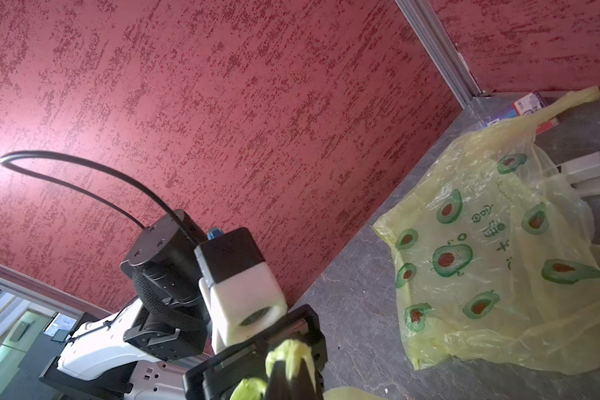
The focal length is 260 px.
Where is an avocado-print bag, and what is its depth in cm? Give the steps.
Position in the image: (510, 290)
Edge pixels: (468, 132), (562, 372)
Size in pixels = √((562 − 468)² + (372 − 132)²) = 258 px
Real size ≈ 37.9 cm
Distance = focal length × real size ÷ size in pixels = 260 × 37.9 ÷ 258 = 38.2 cm
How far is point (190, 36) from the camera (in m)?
0.514
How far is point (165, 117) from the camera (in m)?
0.560
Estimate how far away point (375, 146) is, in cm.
67.7
